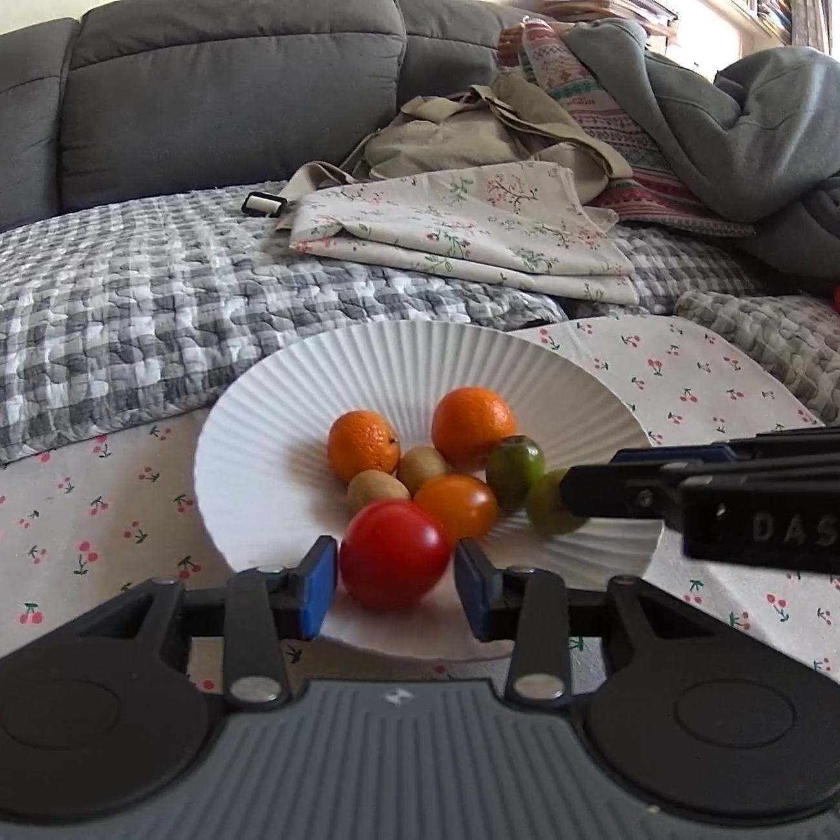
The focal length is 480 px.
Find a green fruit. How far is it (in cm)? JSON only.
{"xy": [515, 459], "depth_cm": 20.8}
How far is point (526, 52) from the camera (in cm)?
54.9
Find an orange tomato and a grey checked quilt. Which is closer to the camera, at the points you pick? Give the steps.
Orange tomato: pixel (457, 504), depth ≈ 20.1 cm
Grey checked quilt: pixel (81, 336), depth ≈ 26.1 cm
Depths: 20.1 < 26.1
Closer: orange tomato
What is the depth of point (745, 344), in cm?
34.1
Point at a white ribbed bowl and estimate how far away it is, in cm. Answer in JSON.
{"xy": [533, 362], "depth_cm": 27.7}
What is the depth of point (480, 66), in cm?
70.2
